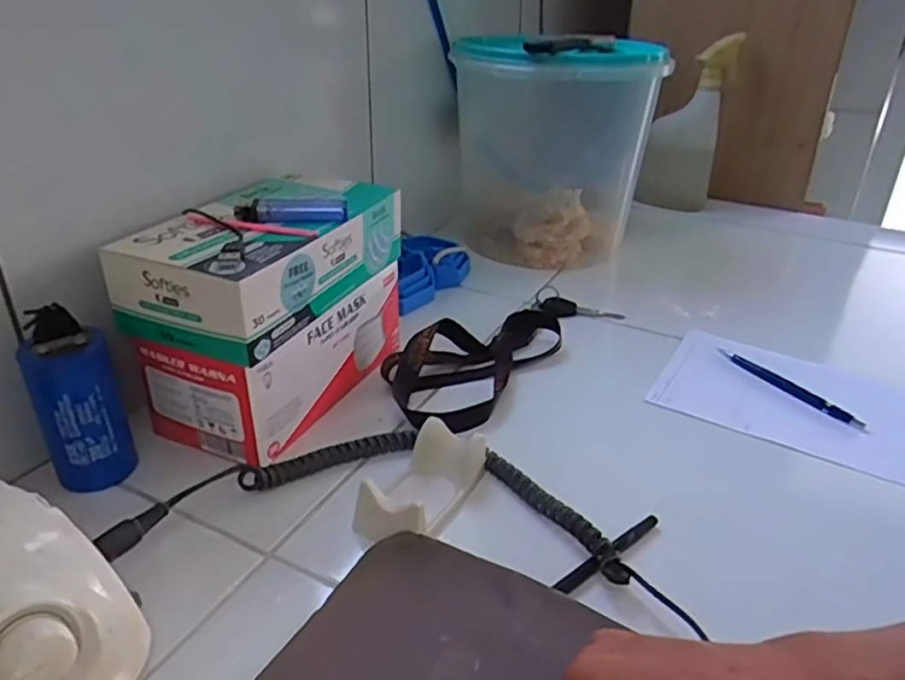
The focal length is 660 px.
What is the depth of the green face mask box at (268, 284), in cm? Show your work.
Endpoints: (117, 326), (400, 209)
Physical size: about 23.1 cm
Size in the image = sqrt((400 - 117)^2 + (326 - 209)^2) = 306 px
Depth = focal length * physical size / size in the image = 660 * 23.1 / 306 = 49.8 cm
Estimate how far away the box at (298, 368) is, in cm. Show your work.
Endpoints: (149, 413), (399, 341)
Physical size: about 21.0 cm
Size in the image = sqrt((399 - 149)^2 + (413 - 341)^2) = 260 px
Depth = focal length * physical size / size in the image = 660 * 21.0 / 260 = 53.3 cm
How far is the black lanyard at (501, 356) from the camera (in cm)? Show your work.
Endpoints: (410, 424), (571, 301)
Physical size: about 18.0 cm
Size in the image = sqrt((571 - 410)^2 + (424 - 301)^2) = 203 px
Depth = focal length * physical size / size in the image = 660 * 18.0 / 203 = 58.5 cm
